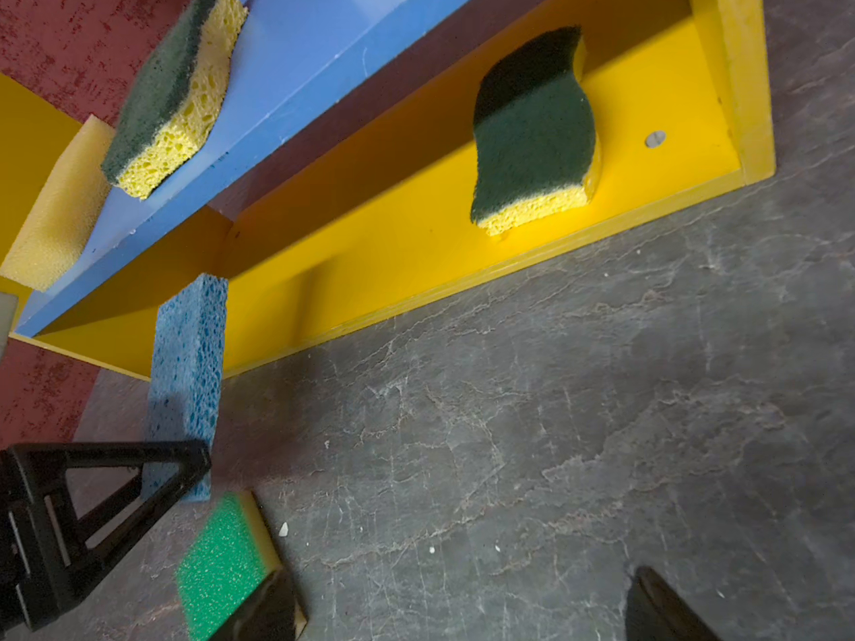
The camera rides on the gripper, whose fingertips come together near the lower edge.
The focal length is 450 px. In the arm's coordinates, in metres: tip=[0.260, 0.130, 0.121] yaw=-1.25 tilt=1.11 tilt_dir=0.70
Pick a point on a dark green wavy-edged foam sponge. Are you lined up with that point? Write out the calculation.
Dark green wavy-edged foam sponge: pixel (535, 122)
Going straight down, the gripper lands at: (628, 612)
Error right in the image ≈ 0.004 m
Error up in the image ≈ 0.218 m
Image right, in the arm's axes = (cos(yaw), sin(yaw)) = (cos(-1.25), sin(-1.25)) = (0.315, -0.949)
Image up, in the arm's axes = (-sin(yaw), cos(yaw)) = (0.949, 0.315)
Move = error right * image right + error up * image up = 0.004 * (0.315, -0.949) + 0.218 * (0.949, 0.315) = (0.208, 0.065) m
Goal = tip + move = (0.260, 0.130) + (0.208, 0.065) = (0.468, 0.195) m
Length of the move = sqrt(0.208^2 + 0.065^2) = 0.218 m
Lined up (within 0.02 m)? 0.218 >= 0.02, so no
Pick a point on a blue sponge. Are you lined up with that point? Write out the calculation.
Blue sponge: pixel (180, 400)
Going straight down, the gripper lands at: (628, 612)
Error right in the image ≈ -0.199 m
Error up in the image ≈ 0.096 m
Image right, in the arm's axes = (cos(yaw), sin(yaw)) = (cos(-1.25), sin(-1.25)) = (0.315, -0.949)
Image up, in the arm's axes = (-sin(yaw), cos(yaw)) = (0.949, 0.315)
Move = error right * image right + error up * image up = -0.199 * (0.315, -0.949) + 0.096 * (0.949, 0.315) = (0.028, 0.219) m
Goal = tip + move = (0.260, 0.130) + (0.028, 0.219) = (0.288, 0.349) m
Length of the move = sqrt(0.028^2 + 0.219^2) = 0.221 m
Lined up (within 0.02 m)? 0.221 >= 0.02, so no
